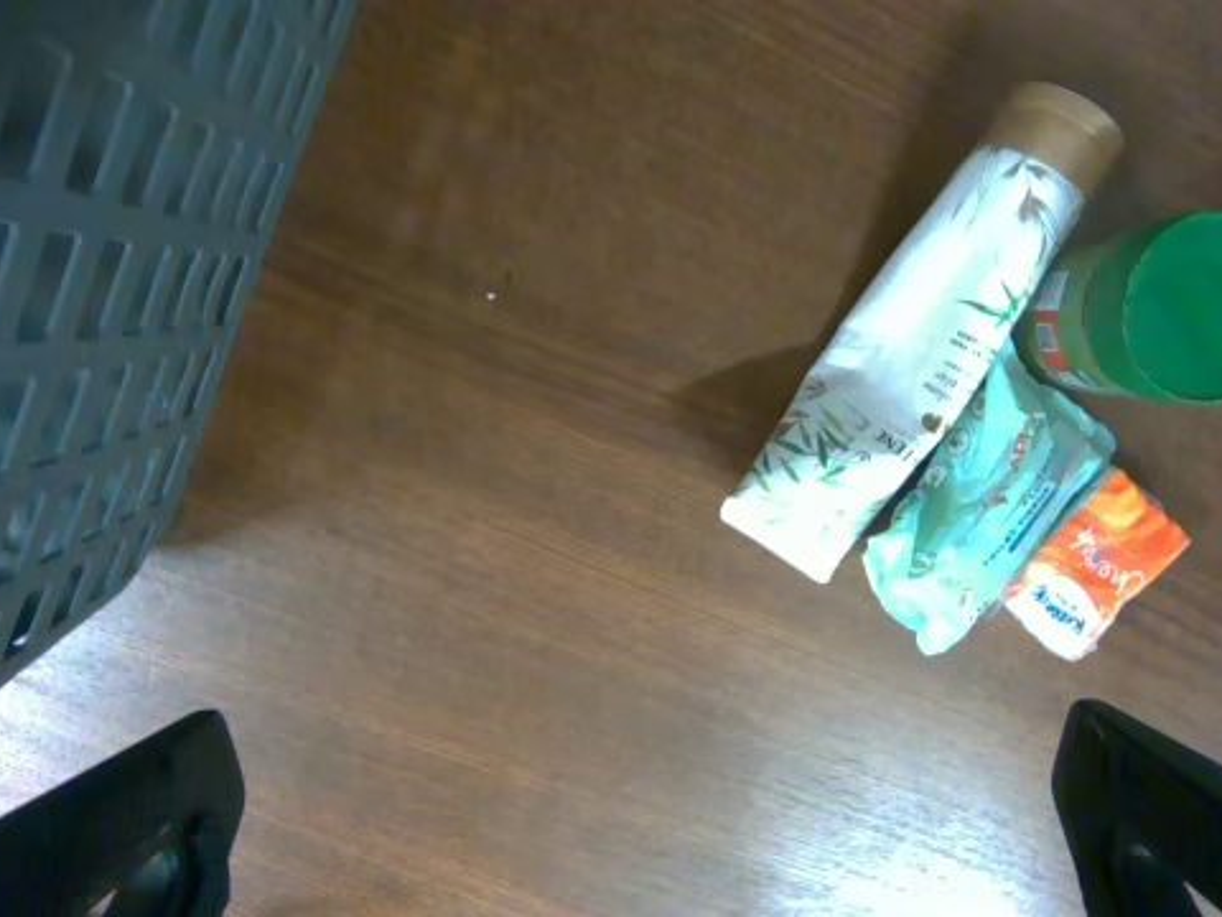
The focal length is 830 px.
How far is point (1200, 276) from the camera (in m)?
0.278
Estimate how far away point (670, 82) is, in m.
0.343
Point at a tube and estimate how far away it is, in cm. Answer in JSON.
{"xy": [907, 370], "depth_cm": 32.9}
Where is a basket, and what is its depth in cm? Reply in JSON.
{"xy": [44, 306], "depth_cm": 18.9}
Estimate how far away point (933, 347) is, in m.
0.326
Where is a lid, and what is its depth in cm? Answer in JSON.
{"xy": [1213, 306], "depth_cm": 28.0}
